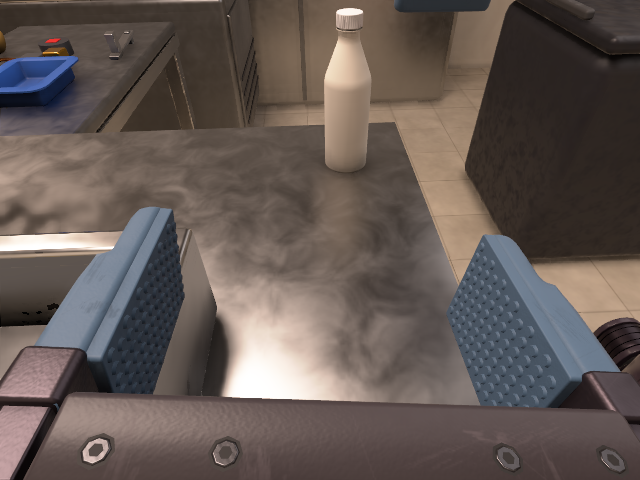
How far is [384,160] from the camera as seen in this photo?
64.5 cm

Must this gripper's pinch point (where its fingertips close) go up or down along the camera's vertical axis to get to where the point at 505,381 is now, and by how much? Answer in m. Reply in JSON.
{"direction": "down", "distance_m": 0.030}

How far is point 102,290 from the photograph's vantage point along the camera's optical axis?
0.281 feet

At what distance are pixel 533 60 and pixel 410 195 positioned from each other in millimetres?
1256

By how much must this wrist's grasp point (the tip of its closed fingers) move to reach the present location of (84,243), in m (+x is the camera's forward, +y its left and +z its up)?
(0.203, 0.203, 0.006)

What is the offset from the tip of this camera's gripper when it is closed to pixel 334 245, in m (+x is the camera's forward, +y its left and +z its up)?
(0.369, -0.016, 0.002)

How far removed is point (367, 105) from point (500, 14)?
329.1 cm

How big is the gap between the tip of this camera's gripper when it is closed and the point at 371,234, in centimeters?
38.8

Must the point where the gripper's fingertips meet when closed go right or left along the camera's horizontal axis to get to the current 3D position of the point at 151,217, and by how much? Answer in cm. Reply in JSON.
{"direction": "left", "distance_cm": 4.9}

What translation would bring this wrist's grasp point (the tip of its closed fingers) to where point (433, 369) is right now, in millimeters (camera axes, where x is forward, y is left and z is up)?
(242, -106, -114)

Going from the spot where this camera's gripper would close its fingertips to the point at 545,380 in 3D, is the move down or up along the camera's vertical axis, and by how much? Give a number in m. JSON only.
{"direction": "down", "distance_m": 0.023}

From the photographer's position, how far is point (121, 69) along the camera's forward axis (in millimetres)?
1145

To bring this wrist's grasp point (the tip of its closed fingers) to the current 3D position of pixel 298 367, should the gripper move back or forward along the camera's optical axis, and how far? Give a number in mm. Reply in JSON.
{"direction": "forward", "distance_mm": 246}

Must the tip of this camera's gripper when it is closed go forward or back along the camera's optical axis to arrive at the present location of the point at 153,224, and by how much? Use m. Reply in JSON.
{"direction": "back", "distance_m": 0.024}

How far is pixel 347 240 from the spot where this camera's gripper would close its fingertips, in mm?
377

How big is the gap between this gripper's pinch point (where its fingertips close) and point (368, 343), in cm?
28.4

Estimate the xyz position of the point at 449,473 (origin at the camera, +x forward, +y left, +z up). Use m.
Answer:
(0.058, -0.019, -0.035)

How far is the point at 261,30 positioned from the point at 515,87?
65.29 inches

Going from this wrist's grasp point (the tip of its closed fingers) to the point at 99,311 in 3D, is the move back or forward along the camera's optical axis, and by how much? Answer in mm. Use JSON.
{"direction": "back", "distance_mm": 50}

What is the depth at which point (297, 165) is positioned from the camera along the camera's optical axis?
639 mm
